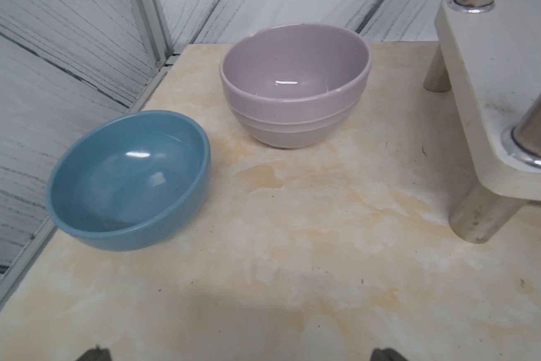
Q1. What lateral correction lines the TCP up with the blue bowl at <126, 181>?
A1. It comes to 8.8 centimeters to the left.

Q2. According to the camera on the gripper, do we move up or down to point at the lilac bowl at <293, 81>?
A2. Looks like up.

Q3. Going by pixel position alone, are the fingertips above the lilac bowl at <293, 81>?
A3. No.

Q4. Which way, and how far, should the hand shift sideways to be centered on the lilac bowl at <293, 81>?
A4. Probably 5.7 centimeters to the right.

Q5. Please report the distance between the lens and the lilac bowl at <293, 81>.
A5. Approximately 25.7 centimeters.

